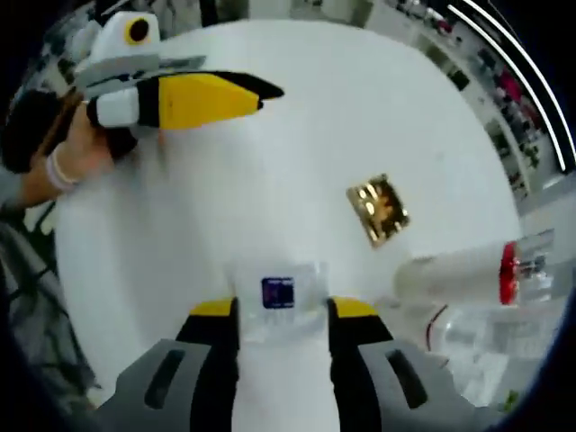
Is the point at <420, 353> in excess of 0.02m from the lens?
Yes.

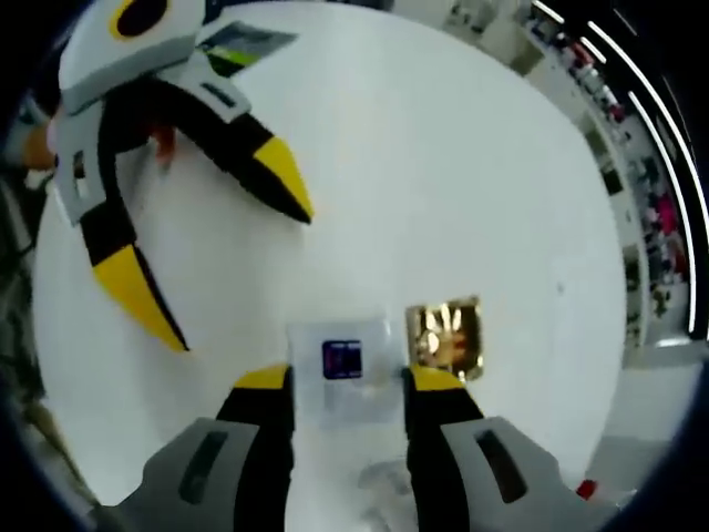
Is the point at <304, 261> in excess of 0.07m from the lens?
Yes.

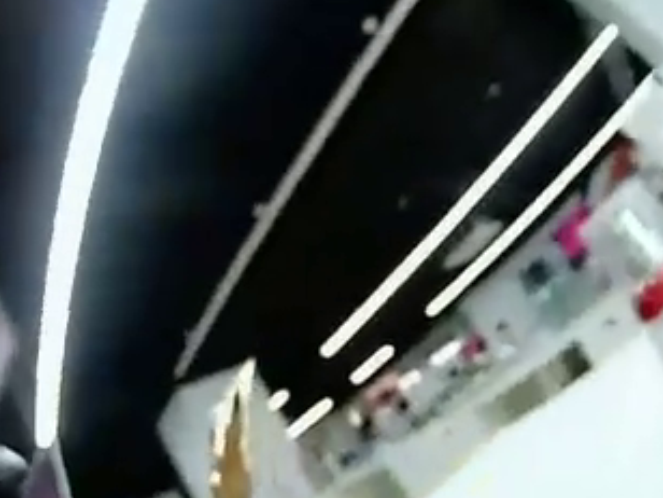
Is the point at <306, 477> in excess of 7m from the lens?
No.

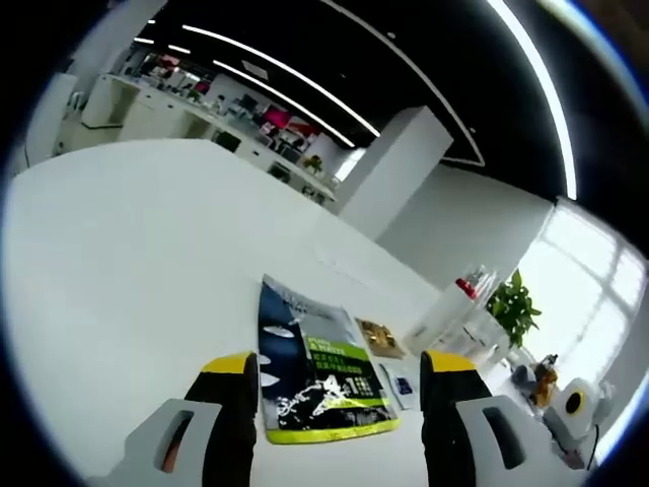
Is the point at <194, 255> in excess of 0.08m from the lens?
Yes.

